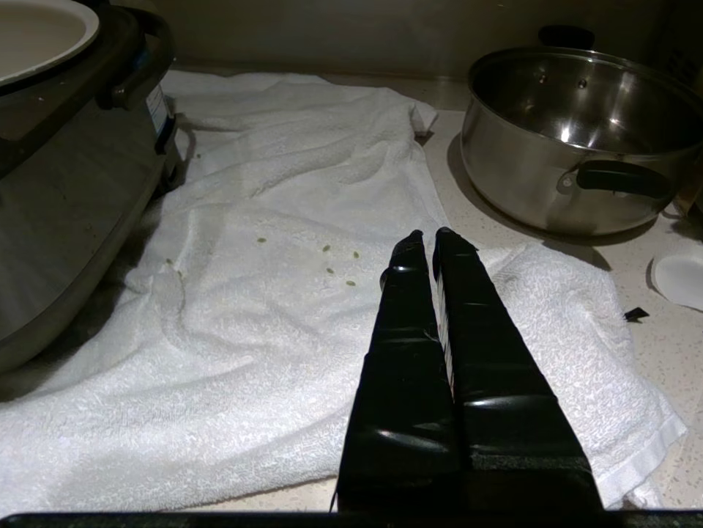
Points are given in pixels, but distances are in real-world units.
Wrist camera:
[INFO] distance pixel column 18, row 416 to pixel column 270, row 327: 17 centimetres.
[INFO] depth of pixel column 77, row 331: 38 centimetres.
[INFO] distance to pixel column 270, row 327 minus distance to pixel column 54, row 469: 8 centimetres.
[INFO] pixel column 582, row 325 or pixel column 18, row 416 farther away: Pixel column 18, row 416.
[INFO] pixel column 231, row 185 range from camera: 50 centimetres.
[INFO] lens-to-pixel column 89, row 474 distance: 30 centimetres.
